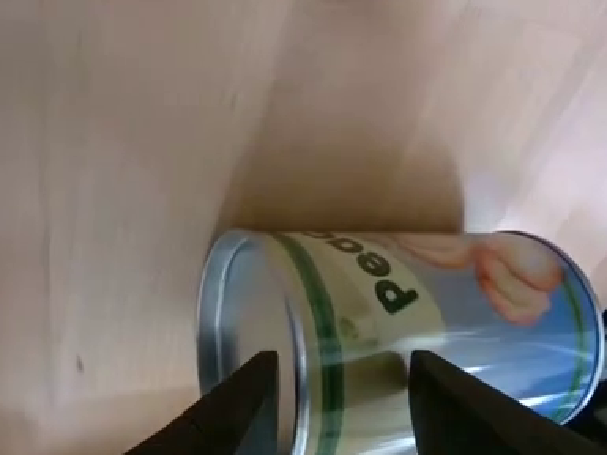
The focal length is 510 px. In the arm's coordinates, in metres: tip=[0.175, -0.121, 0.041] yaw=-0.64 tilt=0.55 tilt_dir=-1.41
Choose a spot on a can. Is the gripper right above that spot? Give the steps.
Can: at (341, 299)
Spot straight below the gripper: (341, 369)
Error right in the image ≈ 0.005 m
Error up in the image ≈ 0.010 m
Image right, in the arm's axes = (cos(yaw), sin(yaw)) = (cos(-0.64), sin(-0.64)) = (0.802, -0.597)
Image up, in the arm's axes = (-sin(yaw), cos(yaw)) = (0.597, 0.802)
Move = error right × image right + error up × image up = 0.005 × (0.802, -0.597) + 0.010 × (0.597, 0.802) = (0.010, 0.005) m
Goal = tip + move = (0.175, -0.121) + (0.010, 0.005) = (0.185, -0.116) m
Distance to move = √(0.010² + 0.005²) = 0.011 m
Lined up (within 0.02 m)? 0.011 < 0.02, so yes
